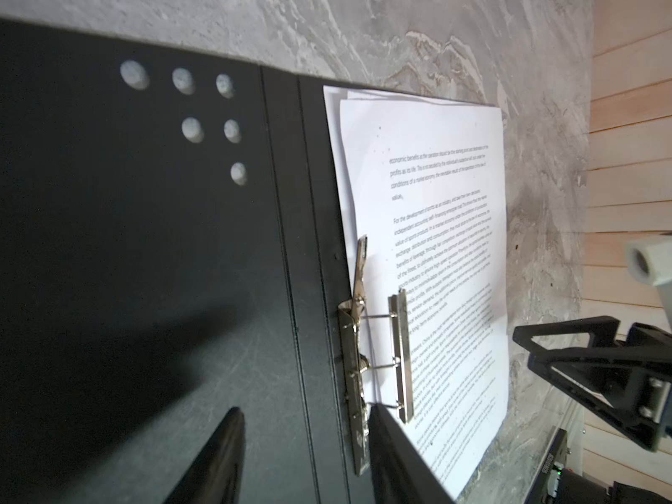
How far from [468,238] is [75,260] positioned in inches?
10.01

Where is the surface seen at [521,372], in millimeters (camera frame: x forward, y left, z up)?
(379, -230, -142)

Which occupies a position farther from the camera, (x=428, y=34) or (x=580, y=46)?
(x=580, y=46)

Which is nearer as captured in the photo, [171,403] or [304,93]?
[171,403]

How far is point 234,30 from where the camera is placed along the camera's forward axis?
107 mm

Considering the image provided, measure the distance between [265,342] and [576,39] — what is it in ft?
2.00

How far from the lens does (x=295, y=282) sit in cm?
13.0

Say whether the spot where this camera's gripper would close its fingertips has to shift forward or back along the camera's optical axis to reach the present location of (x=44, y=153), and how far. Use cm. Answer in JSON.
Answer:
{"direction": "back", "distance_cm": 2.2}

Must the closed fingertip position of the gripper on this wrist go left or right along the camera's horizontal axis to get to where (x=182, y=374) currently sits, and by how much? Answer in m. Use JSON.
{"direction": "left", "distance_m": 0.045}

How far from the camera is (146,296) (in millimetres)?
88

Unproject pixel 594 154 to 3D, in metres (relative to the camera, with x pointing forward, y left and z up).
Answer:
(0.625, -0.505, 0.180)

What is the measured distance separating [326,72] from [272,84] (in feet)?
0.12

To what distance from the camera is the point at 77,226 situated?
75mm

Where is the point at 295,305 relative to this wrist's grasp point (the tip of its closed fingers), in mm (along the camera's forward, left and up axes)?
(38, 8, 30)

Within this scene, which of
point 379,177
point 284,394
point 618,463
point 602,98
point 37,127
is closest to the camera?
point 37,127

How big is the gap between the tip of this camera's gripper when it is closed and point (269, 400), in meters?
0.04

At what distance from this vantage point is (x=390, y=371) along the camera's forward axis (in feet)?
0.59

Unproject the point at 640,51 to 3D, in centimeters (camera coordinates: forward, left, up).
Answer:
(56.4, -52.3, 32.5)

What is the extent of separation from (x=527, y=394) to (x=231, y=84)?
481 mm

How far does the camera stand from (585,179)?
0.58 m

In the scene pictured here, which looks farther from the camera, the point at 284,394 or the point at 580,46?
the point at 580,46

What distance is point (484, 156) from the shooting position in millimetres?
264

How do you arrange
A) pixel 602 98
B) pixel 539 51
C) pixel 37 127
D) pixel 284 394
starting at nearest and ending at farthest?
pixel 37 127
pixel 284 394
pixel 539 51
pixel 602 98

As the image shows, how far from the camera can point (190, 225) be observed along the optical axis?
9.7 cm

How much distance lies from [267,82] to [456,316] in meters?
0.21

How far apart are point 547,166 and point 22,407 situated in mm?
517

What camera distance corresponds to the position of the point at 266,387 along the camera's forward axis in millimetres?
121
